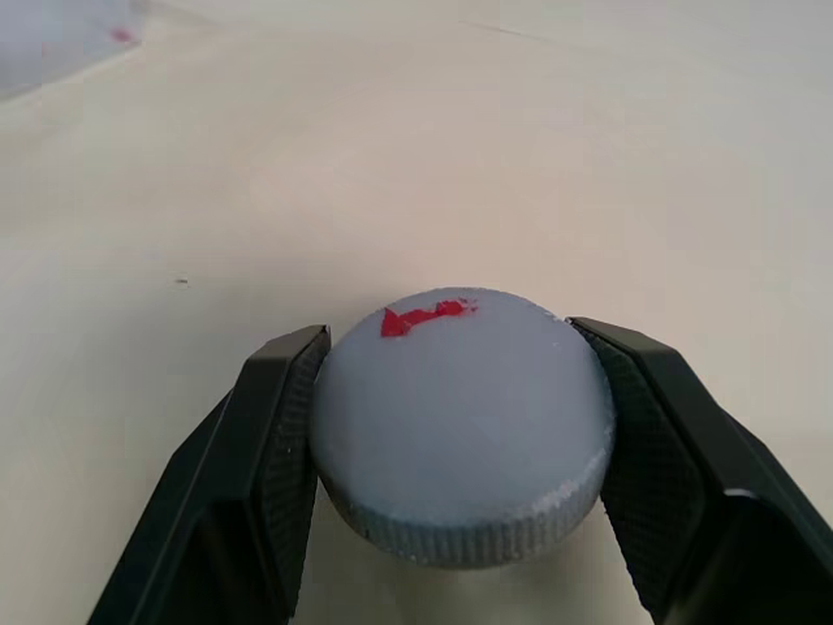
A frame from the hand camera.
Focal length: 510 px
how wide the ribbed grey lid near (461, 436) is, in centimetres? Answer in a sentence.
Edge to edge, the ribbed grey lid near (461, 436) spans 4 cm.

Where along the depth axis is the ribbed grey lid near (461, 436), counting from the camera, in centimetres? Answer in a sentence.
From the viewpoint of this photo, the ribbed grey lid near (461, 436) is 7 cm away.

